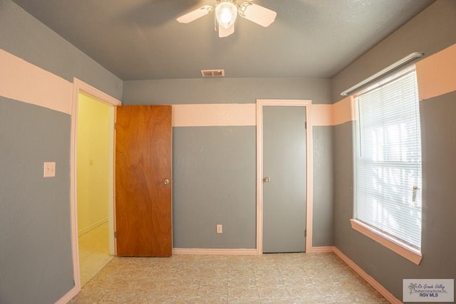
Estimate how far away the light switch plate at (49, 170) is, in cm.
152.2
